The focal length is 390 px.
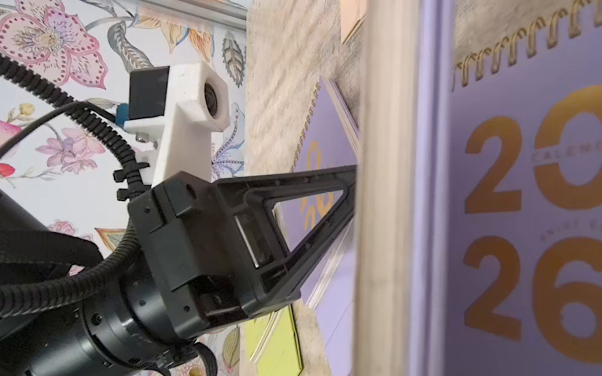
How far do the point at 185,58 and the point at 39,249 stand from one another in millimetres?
668

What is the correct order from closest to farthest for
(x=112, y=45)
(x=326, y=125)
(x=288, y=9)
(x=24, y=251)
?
(x=24, y=251) → (x=326, y=125) → (x=288, y=9) → (x=112, y=45)

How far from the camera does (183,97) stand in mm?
236

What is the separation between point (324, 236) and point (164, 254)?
0.247 ft

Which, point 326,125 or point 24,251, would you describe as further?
point 326,125

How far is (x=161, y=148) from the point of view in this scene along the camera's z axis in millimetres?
229

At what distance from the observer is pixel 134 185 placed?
0.247 metres

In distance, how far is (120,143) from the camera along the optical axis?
0.252 meters

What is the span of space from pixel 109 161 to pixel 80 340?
0.573 metres

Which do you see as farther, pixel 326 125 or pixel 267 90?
pixel 267 90

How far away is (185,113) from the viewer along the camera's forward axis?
23.9 centimetres

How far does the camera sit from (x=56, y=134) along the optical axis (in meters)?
0.722

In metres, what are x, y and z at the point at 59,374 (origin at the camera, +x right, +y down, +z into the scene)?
(-0.119, 0.089, 0.214)

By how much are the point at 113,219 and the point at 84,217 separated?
40 mm

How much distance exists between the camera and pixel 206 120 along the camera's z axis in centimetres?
24.2

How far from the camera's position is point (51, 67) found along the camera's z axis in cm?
74.3

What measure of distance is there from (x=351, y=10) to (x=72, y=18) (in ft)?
1.980

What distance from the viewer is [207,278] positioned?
7.33 inches

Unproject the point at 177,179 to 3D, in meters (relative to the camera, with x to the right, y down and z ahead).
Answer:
(-0.053, -0.002, 0.191)

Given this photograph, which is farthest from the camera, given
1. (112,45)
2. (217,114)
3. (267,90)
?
(112,45)

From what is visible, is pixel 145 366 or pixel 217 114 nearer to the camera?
pixel 145 366

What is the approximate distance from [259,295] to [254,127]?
502 millimetres

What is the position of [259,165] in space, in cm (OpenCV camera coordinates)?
(-5.9, -2.9, 63.7)
